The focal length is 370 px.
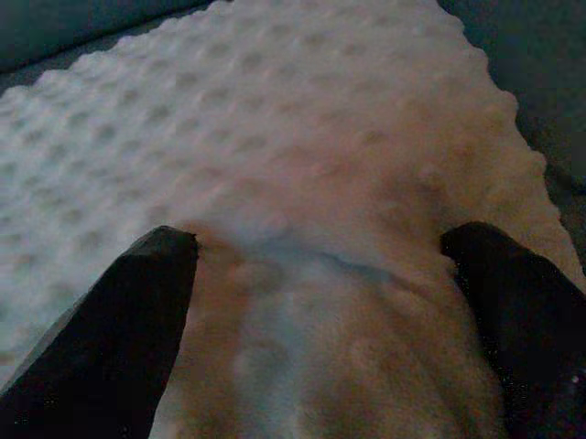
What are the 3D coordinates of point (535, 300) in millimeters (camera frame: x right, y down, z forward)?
(45, 16, 68)

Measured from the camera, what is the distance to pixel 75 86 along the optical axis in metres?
0.169

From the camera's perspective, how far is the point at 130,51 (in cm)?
17.0

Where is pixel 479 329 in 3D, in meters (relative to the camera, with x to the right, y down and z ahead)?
(0.040, 0.025, 0.080)

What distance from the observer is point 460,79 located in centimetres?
11.9

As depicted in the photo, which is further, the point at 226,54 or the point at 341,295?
the point at 226,54

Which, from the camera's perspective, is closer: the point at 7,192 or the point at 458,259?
the point at 458,259

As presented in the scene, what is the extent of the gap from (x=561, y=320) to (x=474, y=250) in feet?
0.085

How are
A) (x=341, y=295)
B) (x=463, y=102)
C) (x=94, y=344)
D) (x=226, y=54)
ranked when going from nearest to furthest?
(x=94, y=344) < (x=341, y=295) < (x=463, y=102) < (x=226, y=54)

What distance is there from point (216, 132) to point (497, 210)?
9.2cm

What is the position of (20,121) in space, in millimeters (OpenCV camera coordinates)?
(-121, -42, 164)

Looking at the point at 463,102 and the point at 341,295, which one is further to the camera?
the point at 463,102

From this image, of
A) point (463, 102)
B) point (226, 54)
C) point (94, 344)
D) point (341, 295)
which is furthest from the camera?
point (226, 54)

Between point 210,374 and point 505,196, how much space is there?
92 mm

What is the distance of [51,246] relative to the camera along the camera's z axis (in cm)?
11.8

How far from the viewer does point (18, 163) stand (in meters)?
0.151

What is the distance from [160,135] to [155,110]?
16 mm

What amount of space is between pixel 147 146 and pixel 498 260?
118 mm

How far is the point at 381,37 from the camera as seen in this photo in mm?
134

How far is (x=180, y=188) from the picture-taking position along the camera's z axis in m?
0.115

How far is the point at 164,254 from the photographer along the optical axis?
0.268 ft

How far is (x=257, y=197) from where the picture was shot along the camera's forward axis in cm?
10.1

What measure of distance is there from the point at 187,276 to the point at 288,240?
2.7 cm
